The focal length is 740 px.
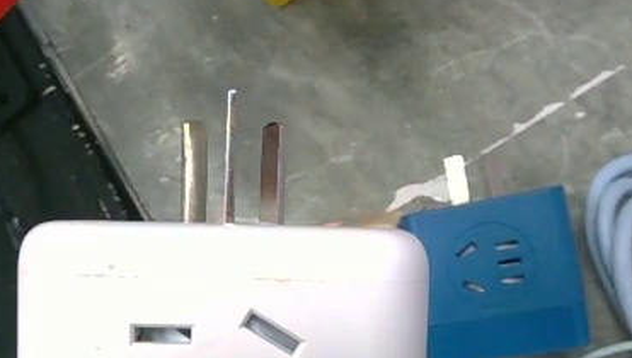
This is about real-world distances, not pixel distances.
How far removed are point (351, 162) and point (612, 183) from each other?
0.111 m

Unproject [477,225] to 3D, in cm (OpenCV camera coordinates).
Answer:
(5.8, 1.8, 27.4)

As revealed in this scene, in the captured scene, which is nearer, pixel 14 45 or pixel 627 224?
pixel 627 224

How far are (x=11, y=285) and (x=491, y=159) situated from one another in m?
0.252

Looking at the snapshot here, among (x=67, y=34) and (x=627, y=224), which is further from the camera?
(x=67, y=34)

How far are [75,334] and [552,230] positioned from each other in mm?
210

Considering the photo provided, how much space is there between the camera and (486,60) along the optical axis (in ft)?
1.104

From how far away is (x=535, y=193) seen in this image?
271 mm

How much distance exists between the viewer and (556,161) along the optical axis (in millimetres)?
327

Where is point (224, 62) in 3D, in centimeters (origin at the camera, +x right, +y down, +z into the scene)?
(-4.5, -5.6, 36.5)

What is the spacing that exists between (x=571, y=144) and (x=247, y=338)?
0.262 m

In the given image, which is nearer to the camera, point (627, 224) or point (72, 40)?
point (627, 224)

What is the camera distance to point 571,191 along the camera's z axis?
32.5cm

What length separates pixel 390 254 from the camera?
3.82 inches

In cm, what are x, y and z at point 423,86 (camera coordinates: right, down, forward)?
(4.7, -4.1, 34.2)

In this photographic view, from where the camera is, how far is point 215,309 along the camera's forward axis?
9.4 cm

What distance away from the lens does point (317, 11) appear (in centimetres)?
35.5

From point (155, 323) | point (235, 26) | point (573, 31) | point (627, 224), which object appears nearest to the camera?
point (155, 323)

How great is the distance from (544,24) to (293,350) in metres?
0.271

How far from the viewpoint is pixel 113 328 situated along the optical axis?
0.306 ft

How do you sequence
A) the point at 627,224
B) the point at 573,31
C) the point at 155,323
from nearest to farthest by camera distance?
the point at 155,323 < the point at 627,224 < the point at 573,31

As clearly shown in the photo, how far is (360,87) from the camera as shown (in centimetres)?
34.9

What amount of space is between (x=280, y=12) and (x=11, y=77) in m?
0.145
